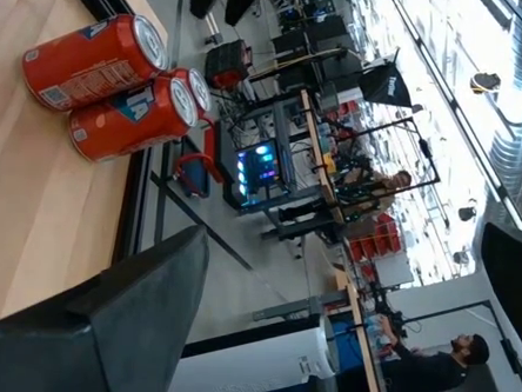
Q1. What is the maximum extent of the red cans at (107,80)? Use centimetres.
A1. around 13.3 cm

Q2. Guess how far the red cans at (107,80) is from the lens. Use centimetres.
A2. around 36.8 cm

